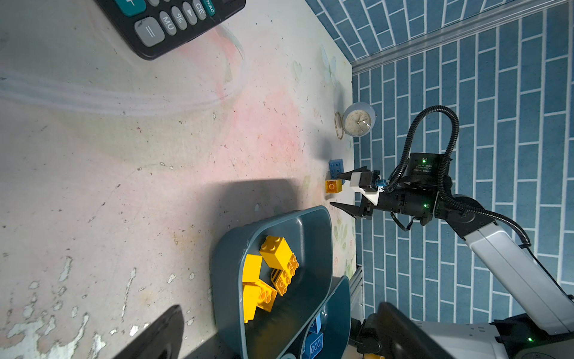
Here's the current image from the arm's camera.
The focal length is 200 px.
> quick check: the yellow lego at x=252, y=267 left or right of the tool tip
Left.
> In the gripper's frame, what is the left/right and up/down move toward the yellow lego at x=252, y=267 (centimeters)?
3 centimeters left / 11 centimeters down.
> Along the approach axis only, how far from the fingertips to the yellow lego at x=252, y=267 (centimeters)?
13 centimeters.
